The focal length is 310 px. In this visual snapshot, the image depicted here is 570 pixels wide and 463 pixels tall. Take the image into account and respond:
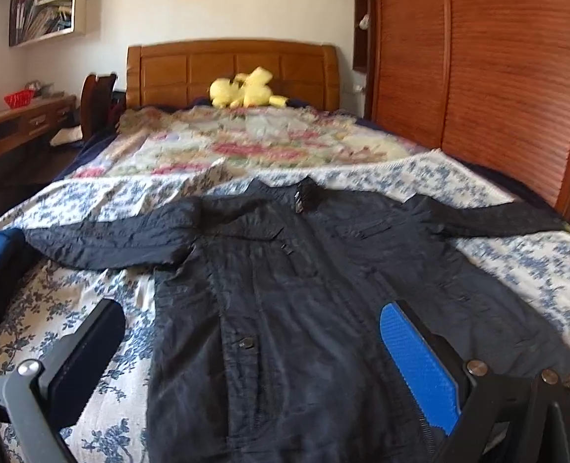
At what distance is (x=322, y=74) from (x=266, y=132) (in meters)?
0.87

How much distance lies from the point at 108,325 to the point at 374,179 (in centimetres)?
85.4

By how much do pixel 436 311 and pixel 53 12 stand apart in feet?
7.79

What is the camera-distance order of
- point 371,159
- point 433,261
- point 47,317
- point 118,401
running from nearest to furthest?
point 118,401, point 47,317, point 433,261, point 371,159

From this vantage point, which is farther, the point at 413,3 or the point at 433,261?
the point at 413,3

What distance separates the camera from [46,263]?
1.311 ft

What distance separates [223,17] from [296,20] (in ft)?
1.67

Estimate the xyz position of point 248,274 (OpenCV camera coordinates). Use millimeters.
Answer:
(-54, 64, 443)

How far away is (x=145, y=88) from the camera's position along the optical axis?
1663 mm

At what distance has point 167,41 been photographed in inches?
64.46

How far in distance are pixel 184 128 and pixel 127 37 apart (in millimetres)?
964

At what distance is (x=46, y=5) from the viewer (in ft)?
3.55

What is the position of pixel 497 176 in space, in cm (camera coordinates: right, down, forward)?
(70.0, -16.4, 80.5)

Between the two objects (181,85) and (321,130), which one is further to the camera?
(181,85)

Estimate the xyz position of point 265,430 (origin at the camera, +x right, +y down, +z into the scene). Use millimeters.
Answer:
(-12, 169, 218)

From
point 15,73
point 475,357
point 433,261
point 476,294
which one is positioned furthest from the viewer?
point 15,73

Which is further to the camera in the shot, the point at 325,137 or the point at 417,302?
the point at 325,137

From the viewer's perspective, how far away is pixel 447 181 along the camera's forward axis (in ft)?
2.67

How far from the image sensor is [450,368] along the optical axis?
72 millimetres

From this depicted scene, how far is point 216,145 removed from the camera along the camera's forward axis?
3.840ft

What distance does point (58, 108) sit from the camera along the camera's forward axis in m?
1.40

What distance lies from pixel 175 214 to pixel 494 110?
1.12 metres

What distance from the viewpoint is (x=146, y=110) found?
4.955 ft
